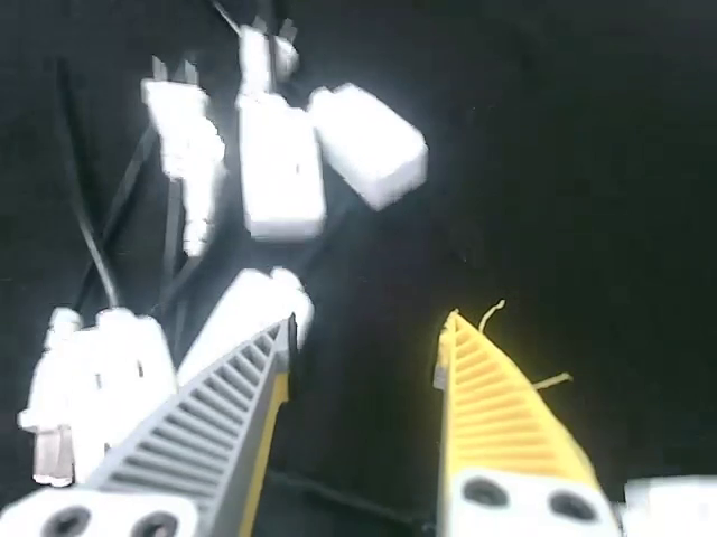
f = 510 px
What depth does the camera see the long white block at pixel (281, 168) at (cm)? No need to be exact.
Around 21 centimeters.
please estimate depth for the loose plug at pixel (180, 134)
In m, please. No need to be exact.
That's 0.21 meters.
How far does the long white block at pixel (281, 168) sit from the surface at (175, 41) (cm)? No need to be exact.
Roughly 11 centimeters.
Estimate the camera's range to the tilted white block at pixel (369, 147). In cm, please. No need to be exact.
Depth: 21 centimeters.
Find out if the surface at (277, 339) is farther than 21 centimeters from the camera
nope
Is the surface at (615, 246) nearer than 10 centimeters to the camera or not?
nope
